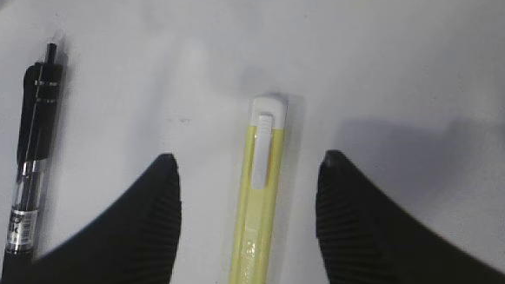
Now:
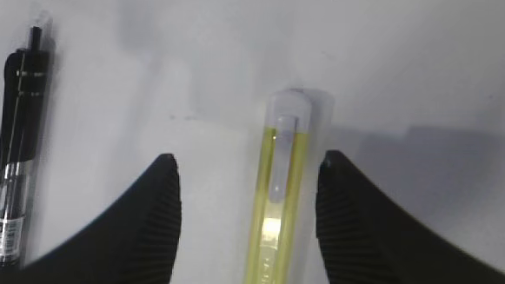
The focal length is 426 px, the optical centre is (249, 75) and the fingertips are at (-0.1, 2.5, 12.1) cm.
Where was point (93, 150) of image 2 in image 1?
[101, 149]
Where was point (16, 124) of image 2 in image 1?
[34, 127]
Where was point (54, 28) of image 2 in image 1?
[67, 44]
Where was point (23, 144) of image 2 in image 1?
[39, 145]
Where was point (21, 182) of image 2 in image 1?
[36, 179]
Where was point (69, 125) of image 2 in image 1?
[80, 128]
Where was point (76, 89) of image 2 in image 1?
[86, 96]
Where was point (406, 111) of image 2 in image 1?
[367, 109]
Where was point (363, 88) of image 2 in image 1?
[330, 90]
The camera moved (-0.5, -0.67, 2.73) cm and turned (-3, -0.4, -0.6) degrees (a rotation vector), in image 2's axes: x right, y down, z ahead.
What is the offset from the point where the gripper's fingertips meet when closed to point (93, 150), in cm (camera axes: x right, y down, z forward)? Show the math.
Match in image 1: (101, 149)
Lens distortion: small
Corrected for the turn = (101, 149) rotated by (3, 0.4, 0.6) degrees = (105, 125)
Disparity in y = 125 − 150 = -25 px
Pixels from centre = 125 − 75 = 50 px
Depth = (focal length × move down − pixels from centre × move ahead) / disparity = (426 × (-0.67) − 50 × 2.73) / (-25) = (-285.42 − 136.5) / (-25) = -421.92 / (-25) = 16.9 cm
Right of the camera = (x − centre x) × depth / focal length = (93 − 249) × 16.9 / 426 = -6.2 cm
Down from the camera = (y − centre y) × depth / focal length = (150 − 75) × 16.9 / 426 = 3.0 cm
Offset = (right, down, depth) − fingertips = (-6.2, 3.0, 16.9) − (-0.1, 2.5, 12.1) = (-6.1, 0.5, 4.8) cm
If I closed now, would that point be between the fingertips? no
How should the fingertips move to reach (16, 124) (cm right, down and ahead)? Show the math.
Match in image 1: (34, 127)
Lens distortion: small
Corrected for the turn = (34, 127) rotated by (3, 0.4, 0.6) degrees = (38, 102)
Disparity in x = 38 − 16 = 22 px
Pixels from centre = 38 − 249 = -211 px
Depth = (focal length × move right − pixels from centre × move ahead) / disparity = (426 × (-0.5) − (-211) × 2.73) / 22 = (-213 − (-576.03)) / 22 = 363.03 / 22 = 16.5 cm
Right of the camera = (x − centre x) × depth / focal length = (16 − 249) × 16.5 / 426 = -9.0 cm
Down from the camera = (y − centre y) × depth / focal length = (124 − 75) × 16.5 / 426 = 1.9 cm
Offset = (right, down, depth) − fingertips = (-9.0, 1.9, 16.5) − (-0.1, 2.5, 12.1) = (-8.9, -0.6, 4.4) cm
If I closed now, would that point be between the fingertips? no
